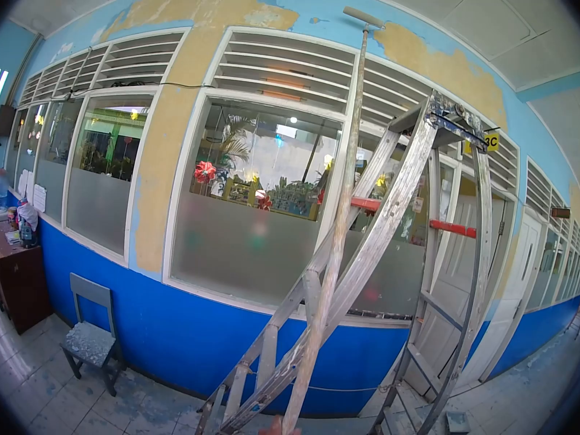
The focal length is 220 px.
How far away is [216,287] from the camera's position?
115.8cm

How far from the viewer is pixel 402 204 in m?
0.426

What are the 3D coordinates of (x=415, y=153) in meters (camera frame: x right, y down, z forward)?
(0.275, -0.138, 0.419)

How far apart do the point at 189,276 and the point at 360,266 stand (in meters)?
1.031

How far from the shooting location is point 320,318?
327mm

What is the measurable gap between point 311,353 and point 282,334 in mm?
556

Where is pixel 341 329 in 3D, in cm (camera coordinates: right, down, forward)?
(31.0, 67.7, 120.0)

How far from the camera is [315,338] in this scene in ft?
1.036

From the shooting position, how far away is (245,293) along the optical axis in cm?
119.0

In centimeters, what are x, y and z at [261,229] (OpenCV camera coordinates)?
(-16.3, 6.7, 127.1)

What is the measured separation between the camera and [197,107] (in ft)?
3.254

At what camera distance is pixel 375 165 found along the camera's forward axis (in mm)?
709

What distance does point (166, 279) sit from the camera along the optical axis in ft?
3.623

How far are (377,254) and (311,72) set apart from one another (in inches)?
45.54

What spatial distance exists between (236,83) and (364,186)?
94.5 centimetres

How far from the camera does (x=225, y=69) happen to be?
1.067 meters

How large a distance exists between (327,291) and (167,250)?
1.037 m
